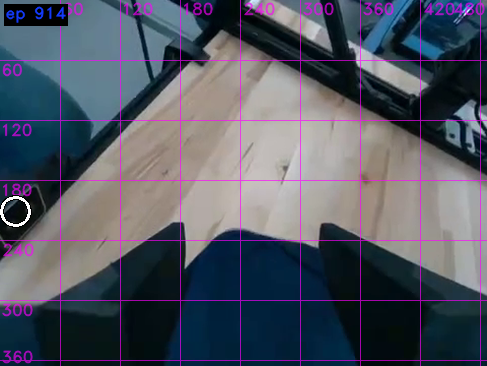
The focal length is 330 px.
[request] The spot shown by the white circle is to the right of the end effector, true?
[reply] nope
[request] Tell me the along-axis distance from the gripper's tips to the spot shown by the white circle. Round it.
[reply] approx. 0.12 m
